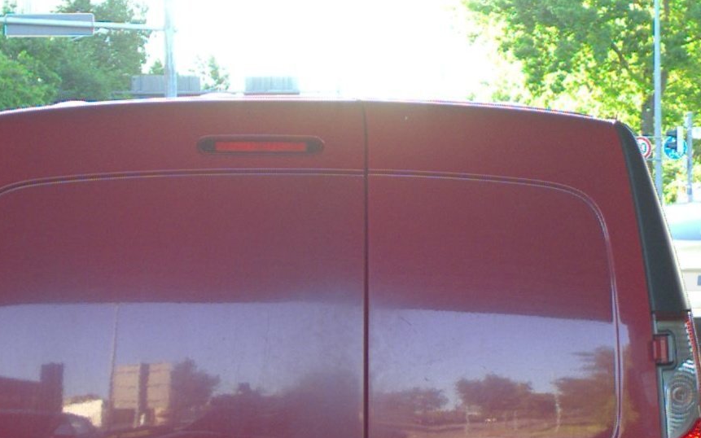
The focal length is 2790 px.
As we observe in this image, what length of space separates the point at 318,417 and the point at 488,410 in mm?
314

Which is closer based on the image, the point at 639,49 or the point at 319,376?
the point at 319,376

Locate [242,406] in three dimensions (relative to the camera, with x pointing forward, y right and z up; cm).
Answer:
(507, -20, -34)

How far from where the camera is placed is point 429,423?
200 inches

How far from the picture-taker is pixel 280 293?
5101 millimetres

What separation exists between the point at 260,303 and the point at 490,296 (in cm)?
43

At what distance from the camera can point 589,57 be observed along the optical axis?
2915 inches

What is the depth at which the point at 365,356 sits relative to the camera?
5080 mm

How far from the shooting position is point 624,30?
72.6 metres

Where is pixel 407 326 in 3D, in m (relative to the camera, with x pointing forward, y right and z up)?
(5.05, 0.10, -0.19)

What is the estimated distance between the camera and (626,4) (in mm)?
72613

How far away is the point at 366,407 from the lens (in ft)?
16.6

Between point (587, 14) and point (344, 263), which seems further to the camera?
point (587, 14)

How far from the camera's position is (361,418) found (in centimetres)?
506

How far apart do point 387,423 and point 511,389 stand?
0.78 ft

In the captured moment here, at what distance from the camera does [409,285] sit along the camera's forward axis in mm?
5088

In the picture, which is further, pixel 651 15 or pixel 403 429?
pixel 651 15

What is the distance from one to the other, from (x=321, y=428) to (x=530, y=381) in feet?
1.30

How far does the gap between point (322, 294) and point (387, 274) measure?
12cm

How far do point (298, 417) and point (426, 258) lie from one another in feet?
1.23

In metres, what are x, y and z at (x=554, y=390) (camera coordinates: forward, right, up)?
(5.11, 0.37, -0.31)
